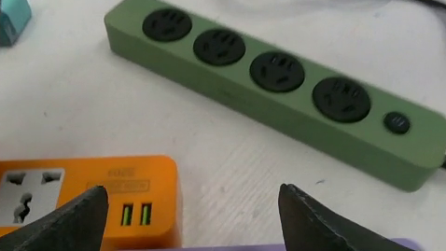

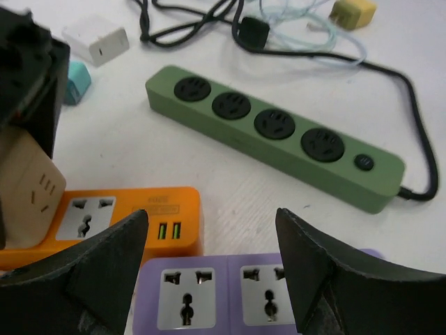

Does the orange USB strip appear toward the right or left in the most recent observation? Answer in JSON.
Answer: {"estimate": "left"}
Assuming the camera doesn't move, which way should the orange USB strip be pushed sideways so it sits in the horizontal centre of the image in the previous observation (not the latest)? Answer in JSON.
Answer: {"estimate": "right"}
